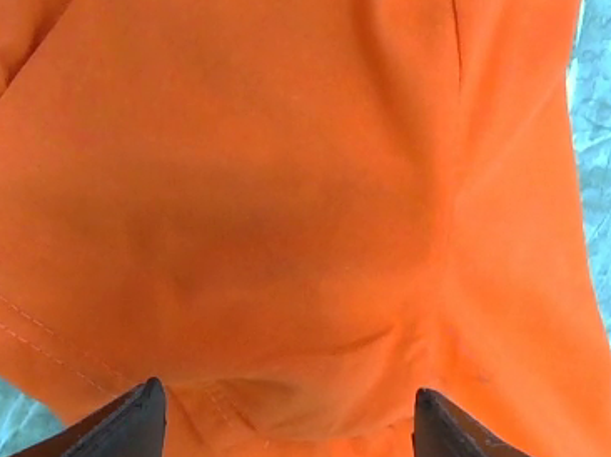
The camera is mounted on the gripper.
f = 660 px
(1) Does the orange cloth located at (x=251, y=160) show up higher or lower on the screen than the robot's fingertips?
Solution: In the picture, the orange cloth located at (x=251, y=160) appears higher than the robot's fingertips.
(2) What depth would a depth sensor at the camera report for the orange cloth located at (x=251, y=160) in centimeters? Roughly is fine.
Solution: I'd say 19 cm.
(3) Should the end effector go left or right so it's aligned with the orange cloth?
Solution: Left!
